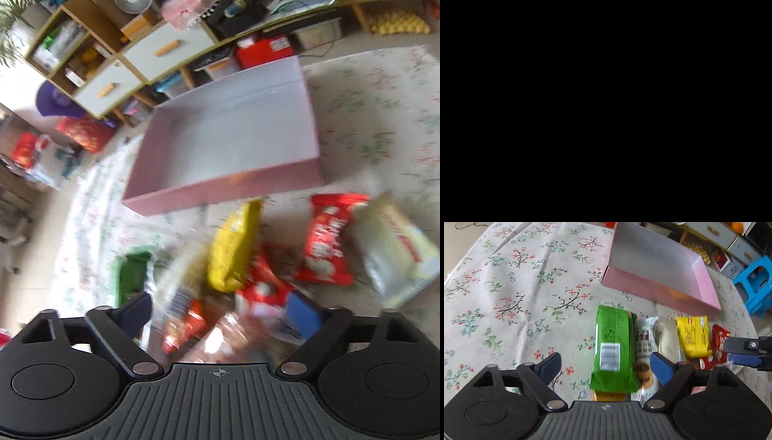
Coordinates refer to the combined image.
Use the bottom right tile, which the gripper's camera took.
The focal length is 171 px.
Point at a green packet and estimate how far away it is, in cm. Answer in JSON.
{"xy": [613, 349], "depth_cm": 18.3}
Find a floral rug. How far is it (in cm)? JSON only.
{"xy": [515, 273], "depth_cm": 25.2}
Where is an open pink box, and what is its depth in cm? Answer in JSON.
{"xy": [652, 290], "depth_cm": 27.9}
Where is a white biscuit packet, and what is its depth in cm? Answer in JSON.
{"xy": [644, 342], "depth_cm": 21.2}
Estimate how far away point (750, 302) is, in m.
1.004
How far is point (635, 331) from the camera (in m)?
0.226
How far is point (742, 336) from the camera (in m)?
0.339
